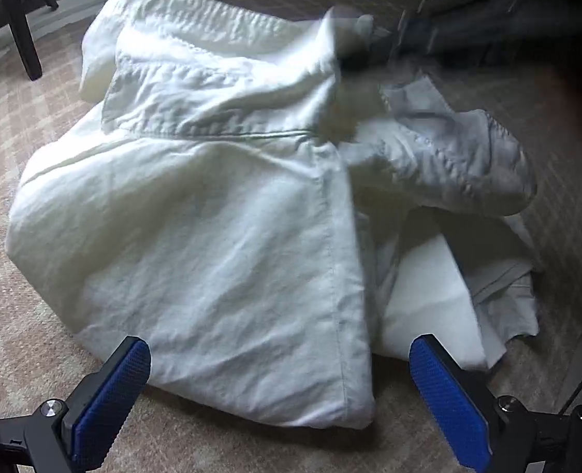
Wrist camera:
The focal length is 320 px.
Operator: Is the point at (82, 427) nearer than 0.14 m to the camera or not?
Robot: yes
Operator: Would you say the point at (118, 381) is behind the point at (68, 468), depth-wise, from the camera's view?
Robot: yes
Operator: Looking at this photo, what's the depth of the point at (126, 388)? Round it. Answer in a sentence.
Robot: It's roughly 0.09 m from the lens.
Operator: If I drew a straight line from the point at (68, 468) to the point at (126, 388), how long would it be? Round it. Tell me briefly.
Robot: ~0.05 m
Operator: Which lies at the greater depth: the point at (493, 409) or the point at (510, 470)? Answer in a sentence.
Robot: The point at (493, 409) sits farther back.
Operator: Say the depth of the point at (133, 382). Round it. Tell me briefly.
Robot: Looks like 0.09 m.
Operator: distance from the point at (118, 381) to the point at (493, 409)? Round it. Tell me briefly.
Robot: 0.11 m or so.
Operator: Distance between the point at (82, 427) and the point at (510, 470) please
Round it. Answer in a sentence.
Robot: It's about 0.10 m.
